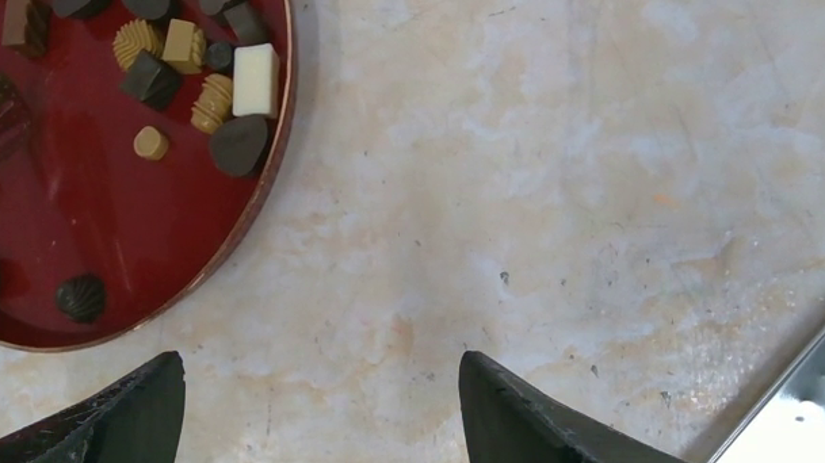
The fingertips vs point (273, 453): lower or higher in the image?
higher
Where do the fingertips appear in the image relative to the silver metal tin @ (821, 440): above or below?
above
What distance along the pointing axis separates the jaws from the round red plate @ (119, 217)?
17.1 centimeters
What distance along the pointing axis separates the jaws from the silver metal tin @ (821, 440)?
1.8 centimeters
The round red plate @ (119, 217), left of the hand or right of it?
left
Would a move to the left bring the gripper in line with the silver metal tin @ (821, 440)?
no
